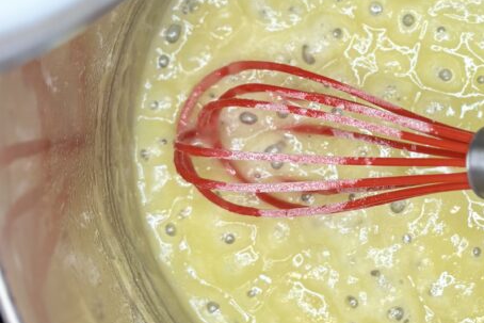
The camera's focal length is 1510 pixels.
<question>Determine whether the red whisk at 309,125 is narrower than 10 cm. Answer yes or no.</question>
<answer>Yes</answer>
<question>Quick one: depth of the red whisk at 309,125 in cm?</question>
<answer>Approximately 47.8 cm</answer>
